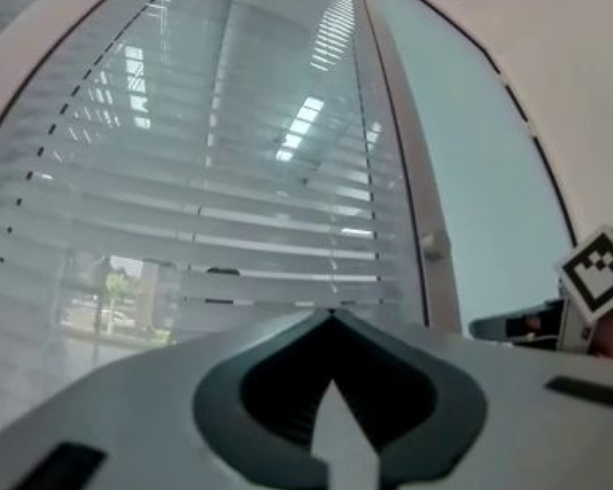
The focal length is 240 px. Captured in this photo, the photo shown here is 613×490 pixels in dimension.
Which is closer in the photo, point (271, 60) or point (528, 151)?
point (271, 60)

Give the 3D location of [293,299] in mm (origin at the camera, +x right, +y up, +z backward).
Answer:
(-10, -43, -194)

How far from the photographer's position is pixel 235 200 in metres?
0.193

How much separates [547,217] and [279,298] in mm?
946

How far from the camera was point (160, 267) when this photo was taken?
0.164 metres

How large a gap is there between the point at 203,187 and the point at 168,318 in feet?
0.328

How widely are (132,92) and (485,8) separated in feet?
8.099

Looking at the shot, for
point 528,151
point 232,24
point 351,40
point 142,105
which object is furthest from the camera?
point 528,151

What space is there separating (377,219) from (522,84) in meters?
1.626

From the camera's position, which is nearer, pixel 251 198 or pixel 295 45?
pixel 251 198

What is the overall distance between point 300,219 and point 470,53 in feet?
4.101

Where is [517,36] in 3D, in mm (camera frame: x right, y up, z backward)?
(1379, 1305, -851)

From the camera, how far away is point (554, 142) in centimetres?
77.5

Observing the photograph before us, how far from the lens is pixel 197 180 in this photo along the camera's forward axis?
183mm

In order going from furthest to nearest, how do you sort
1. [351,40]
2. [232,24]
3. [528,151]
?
[528,151] > [351,40] > [232,24]

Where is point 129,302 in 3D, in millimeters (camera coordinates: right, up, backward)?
(-118, -43, -150)

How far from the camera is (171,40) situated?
0.187m

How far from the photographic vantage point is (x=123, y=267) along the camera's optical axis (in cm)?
15.2

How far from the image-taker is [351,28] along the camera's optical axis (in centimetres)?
31.3

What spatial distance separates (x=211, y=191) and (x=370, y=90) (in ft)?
0.840

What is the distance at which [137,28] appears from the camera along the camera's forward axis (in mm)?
171

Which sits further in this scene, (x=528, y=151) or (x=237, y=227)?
(x=528, y=151)

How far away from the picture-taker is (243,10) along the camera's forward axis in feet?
0.770
